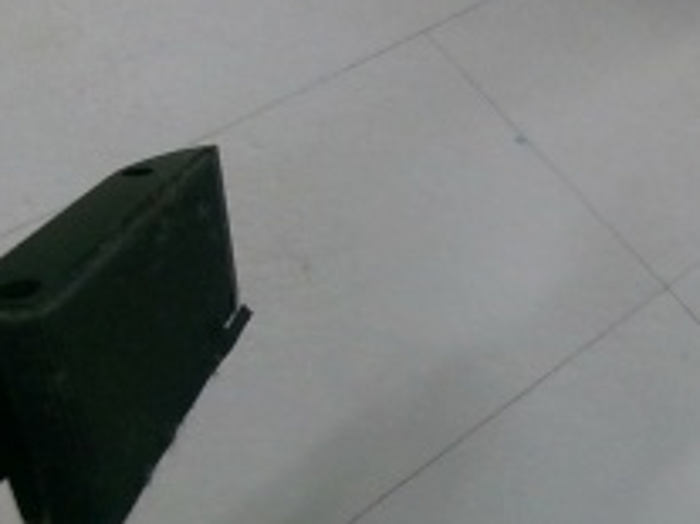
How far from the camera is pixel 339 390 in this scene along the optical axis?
0.148 metres

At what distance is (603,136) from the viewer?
6.83 inches

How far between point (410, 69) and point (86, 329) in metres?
0.132

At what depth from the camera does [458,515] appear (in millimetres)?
134

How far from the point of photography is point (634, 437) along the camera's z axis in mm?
137

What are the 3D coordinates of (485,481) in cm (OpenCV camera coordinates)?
(2.6, 4.2, 13.7)

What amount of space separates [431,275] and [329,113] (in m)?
0.051

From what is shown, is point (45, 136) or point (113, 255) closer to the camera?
point (113, 255)

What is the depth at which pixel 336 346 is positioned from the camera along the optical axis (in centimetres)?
15.3

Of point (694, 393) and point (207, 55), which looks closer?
point (694, 393)

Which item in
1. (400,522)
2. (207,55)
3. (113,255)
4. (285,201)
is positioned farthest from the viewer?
(207,55)

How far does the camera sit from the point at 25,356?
0.071 metres

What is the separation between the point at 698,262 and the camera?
155mm

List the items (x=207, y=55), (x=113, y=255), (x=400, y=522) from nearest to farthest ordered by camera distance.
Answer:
(x=113, y=255), (x=400, y=522), (x=207, y=55)

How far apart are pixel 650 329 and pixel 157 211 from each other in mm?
107

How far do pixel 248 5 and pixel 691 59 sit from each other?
0.119 metres

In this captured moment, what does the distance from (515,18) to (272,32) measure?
65mm

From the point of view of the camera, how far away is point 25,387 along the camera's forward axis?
0.235 ft

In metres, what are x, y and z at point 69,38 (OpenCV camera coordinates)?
(-0.069, -0.056, 0.199)

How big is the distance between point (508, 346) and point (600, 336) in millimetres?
20

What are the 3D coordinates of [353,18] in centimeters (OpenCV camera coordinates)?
(0.1, -6.5, 19.7)

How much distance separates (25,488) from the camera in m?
0.077

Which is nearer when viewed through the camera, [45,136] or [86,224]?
[86,224]
